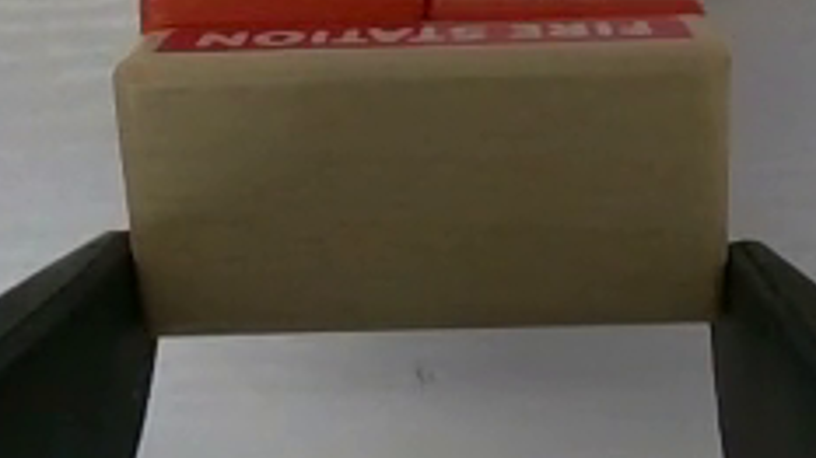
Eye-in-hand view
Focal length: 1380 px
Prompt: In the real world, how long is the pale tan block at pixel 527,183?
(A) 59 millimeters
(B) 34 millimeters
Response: A

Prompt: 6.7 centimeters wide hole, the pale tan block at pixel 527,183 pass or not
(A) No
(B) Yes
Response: B

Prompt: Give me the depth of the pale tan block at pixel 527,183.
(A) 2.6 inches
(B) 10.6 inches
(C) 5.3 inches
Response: C

